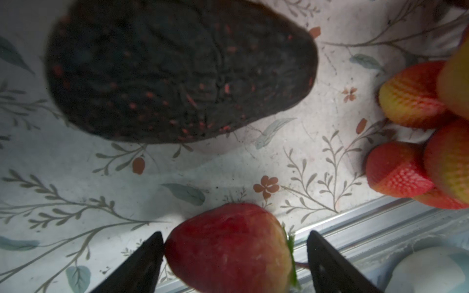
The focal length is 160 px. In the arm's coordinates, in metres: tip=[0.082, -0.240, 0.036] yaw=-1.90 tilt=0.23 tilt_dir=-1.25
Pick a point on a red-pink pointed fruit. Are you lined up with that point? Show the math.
Red-pink pointed fruit: at (228, 246)
Where the gripper would land: (233, 241)
Gap right in the picture ≈ -0.004 m
Gap up in the picture ≈ 0.005 m (as if seen from straight overhead; perspective puts the point's pixel below the landing spot)
Picture right, in the arm's axes = (cos(yaw), sin(yaw)) = (cos(-1.90), sin(-1.90)) = (-0.323, -0.946)
Picture up, in the arm's axes = (-sin(yaw), cos(yaw)) = (0.946, -0.323)
Move = gap right * picture right + gap up * picture up = -0.004 * (-0.323, -0.946) + 0.005 * (0.946, -0.323) = (0.006, 0.002) m
Target = tip + move = (0.082, -0.240) + (0.006, 0.002) = (0.088, -0.238) m
Length of the move = sqrt(0.006^2 + 0.002^2) = 0.006 m
Lined up (within 0.02 m)? 0.006 < 0.02, so yes
